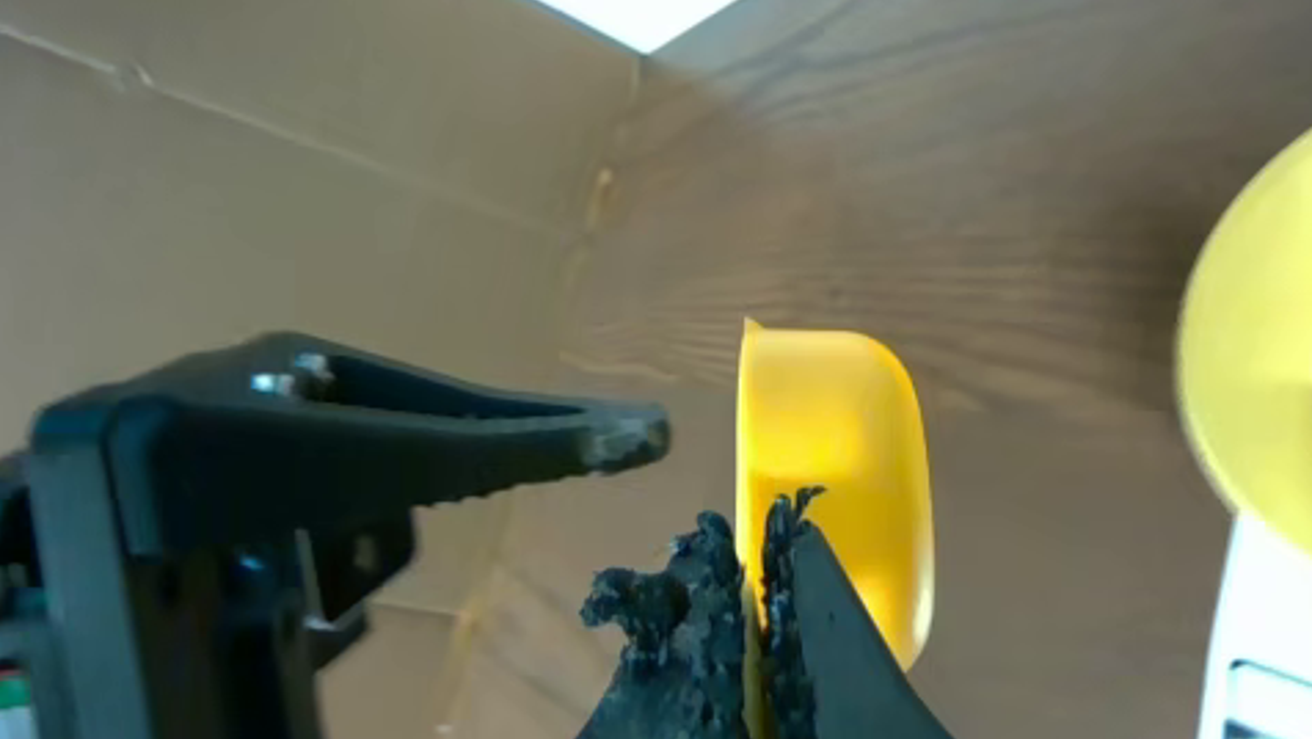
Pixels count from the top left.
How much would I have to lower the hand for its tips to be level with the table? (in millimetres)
240 millimeters

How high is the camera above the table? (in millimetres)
295 millimeters

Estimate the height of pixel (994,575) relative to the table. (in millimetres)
0 millimeters

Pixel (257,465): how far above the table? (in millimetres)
285 millimeters

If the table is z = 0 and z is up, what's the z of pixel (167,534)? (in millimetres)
292 millimeters

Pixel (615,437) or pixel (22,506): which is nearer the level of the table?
Pixel (615,437)

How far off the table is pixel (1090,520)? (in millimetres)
0 millimeters

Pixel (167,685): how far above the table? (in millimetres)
285 millimeters

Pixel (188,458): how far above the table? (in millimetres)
293 millimeters

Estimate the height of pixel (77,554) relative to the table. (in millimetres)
300 millimeters

